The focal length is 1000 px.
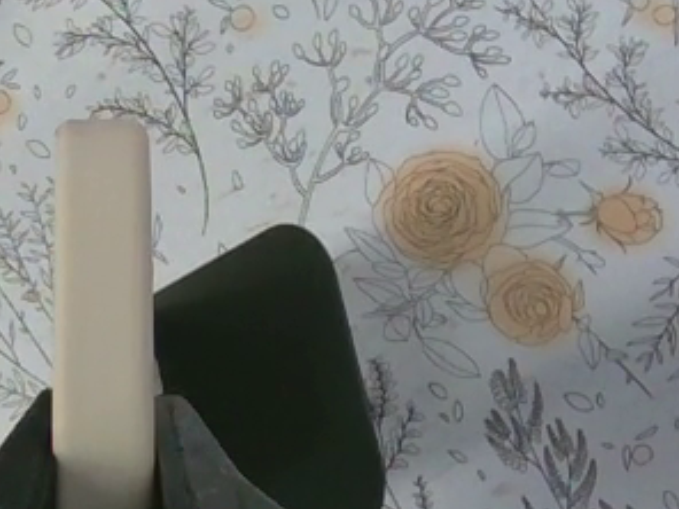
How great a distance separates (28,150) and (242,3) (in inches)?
3.65

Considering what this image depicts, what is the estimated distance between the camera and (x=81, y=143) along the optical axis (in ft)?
0.408

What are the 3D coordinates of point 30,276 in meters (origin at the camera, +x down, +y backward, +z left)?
(0.008, -0.342, 0.110)

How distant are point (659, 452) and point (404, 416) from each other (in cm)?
7.5

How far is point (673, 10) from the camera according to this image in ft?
1.149

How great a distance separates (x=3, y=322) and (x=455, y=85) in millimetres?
175

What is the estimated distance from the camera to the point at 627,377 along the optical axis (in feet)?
1.084

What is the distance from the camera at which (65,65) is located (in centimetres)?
35.6

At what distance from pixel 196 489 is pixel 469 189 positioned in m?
0.252

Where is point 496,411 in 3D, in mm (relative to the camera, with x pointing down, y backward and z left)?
(50, -330, -47)

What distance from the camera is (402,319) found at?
0.336 m

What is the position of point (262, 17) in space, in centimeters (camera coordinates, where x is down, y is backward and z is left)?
(-8.4, -35.6, 2.8)

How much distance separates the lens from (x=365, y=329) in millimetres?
336

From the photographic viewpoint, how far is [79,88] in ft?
1.161

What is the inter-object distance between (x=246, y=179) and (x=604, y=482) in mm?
149

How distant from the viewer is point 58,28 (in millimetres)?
358

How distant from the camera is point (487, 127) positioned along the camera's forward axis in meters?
0.346

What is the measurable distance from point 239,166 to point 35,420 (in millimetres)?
230
